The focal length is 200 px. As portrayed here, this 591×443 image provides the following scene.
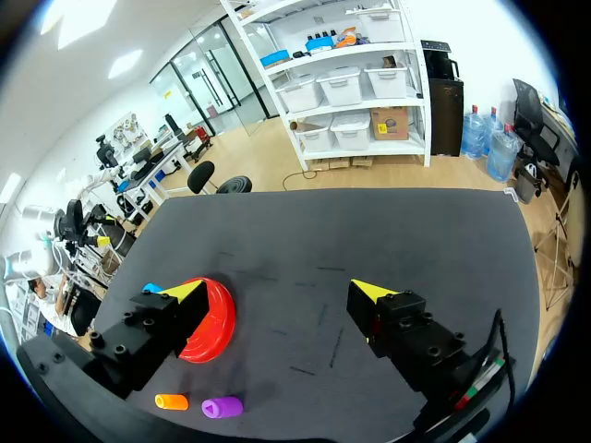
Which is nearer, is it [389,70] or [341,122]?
[389,70]

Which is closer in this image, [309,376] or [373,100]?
[309,376]

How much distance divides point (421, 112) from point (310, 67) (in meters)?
1.008

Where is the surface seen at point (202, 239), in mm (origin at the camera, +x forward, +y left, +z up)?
(468, 209, -61)

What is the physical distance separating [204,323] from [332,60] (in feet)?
6.086

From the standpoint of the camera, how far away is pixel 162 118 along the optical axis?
381.4 cm

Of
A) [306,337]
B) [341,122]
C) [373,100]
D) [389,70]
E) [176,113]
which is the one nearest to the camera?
[306,337]

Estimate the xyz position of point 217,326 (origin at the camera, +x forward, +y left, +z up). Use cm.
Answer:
(26.6, 10.8, -17.9)

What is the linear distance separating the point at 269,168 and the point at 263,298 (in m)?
1.899

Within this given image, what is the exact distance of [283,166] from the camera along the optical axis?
1.987 meters

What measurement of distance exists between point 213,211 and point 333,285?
1.309 ft

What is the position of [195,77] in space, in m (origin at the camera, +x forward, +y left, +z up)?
(3.119, 1.928, 2.987)

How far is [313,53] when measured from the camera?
953 mm

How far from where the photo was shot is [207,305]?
0.381 ft

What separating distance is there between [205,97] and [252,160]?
8.480 ft

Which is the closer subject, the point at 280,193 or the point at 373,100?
the point at 280,193

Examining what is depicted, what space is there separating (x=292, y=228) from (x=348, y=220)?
0.109m

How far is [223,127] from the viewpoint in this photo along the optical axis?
3.914 meters

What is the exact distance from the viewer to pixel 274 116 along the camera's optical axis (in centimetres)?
333.2

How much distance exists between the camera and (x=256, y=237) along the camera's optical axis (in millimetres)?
400

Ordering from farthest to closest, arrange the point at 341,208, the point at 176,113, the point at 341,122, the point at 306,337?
the point at 176,113, the point at 341,122, the point at 341,208, the point at 306,337

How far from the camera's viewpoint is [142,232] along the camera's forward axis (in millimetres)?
679

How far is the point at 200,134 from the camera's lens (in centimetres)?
369.1
